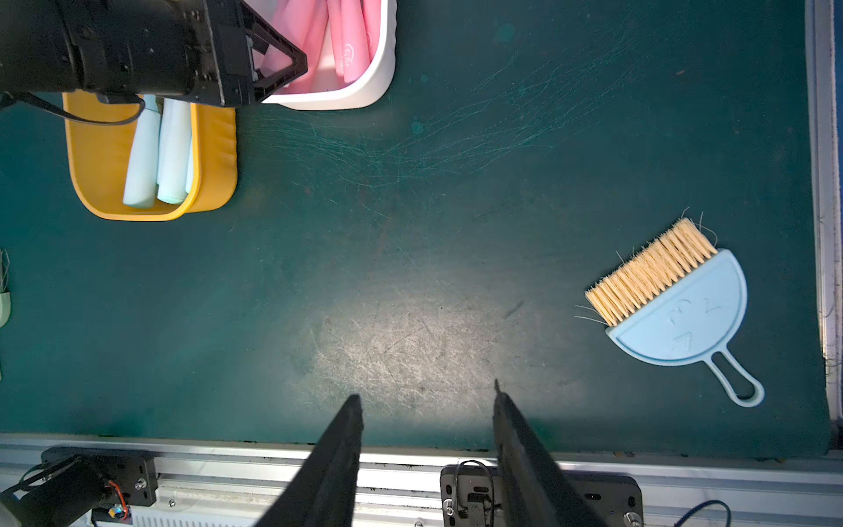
how much to nudge the hand left or right for the metal rail at (228, 451)
left: 10.2 in
To center the gripper's aim on the metal rail at (228, 451), which vertical direction in the camera picture?
down
What is the forward (approach-axis) distance from the jaw tips to the metal rail at (228, 451)?
about 6.8 in
